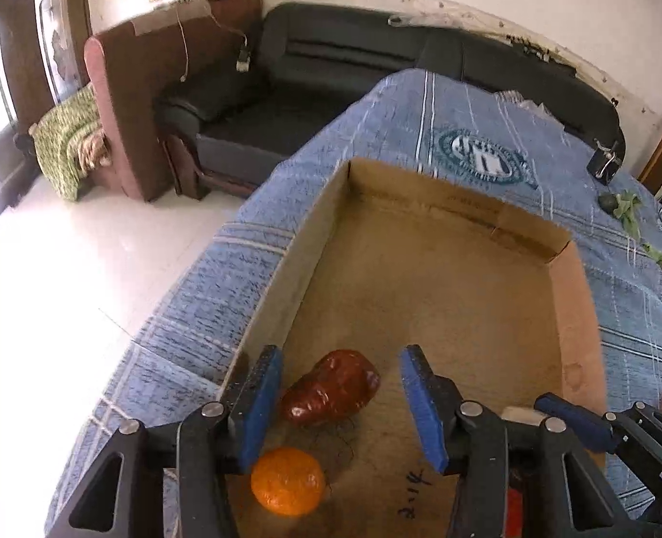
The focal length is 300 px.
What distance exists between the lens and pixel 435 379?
0.091m

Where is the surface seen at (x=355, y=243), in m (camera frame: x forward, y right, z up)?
(0.206, 0.017, 0.018)

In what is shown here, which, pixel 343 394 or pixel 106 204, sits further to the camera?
pixel 106 204

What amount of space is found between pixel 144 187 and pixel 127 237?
0.259 meters

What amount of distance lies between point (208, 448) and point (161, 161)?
1495mm

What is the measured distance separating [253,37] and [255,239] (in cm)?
149.1

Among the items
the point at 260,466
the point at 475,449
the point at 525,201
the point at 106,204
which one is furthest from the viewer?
the point at 106,204

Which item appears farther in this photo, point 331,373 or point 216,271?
point 216,271

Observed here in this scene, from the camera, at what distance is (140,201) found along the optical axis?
1.294 metres

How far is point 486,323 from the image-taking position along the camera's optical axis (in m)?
0.174

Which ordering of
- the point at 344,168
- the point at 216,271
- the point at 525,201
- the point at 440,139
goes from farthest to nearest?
the point at 440,139 > the point at 525,201 > the point at 344,168 > the point at 216,271

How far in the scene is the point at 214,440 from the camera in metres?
0.069

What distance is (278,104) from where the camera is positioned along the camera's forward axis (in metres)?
1.132

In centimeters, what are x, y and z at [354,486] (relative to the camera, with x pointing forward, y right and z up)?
(11.5, 1.0, -10.5)

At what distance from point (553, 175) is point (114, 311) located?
137.5cm

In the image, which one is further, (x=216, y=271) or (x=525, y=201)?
(x=525, y=201)

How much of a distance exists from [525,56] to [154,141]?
5.510 ft

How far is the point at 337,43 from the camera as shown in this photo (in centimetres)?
104.1

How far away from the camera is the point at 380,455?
0.410 feet

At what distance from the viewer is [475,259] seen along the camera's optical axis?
206mm

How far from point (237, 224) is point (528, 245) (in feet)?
0.775

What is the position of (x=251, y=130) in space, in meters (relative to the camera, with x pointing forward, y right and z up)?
(0.997, -0.302, 0.519)

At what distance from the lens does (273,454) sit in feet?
0.357
